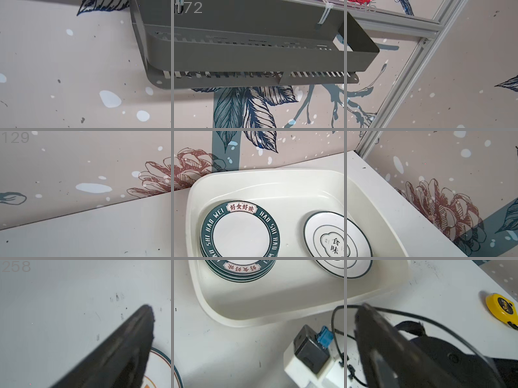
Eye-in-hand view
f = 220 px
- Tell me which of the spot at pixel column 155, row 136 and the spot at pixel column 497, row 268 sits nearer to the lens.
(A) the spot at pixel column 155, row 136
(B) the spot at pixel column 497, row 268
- A
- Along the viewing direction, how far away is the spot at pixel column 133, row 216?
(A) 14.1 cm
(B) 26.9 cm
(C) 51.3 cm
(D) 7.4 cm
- C
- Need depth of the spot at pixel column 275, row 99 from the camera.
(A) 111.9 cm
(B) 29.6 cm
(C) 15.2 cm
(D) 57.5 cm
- D
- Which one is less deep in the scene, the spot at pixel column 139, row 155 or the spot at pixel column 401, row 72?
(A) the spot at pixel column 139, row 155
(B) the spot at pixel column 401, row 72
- A
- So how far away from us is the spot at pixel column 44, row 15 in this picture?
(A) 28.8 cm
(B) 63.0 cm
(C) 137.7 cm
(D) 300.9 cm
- A
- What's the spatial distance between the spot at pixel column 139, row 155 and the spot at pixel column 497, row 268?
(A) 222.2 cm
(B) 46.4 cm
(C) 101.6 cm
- C
